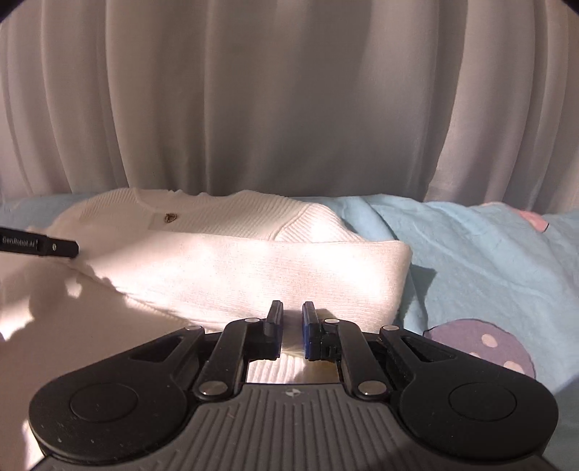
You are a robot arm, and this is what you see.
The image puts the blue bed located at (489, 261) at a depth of 21.5 centimeters.
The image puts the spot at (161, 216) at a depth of 29.6 centimeters.
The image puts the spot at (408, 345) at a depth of 7.7 centimeters.
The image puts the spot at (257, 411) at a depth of 5.0 centimeters.
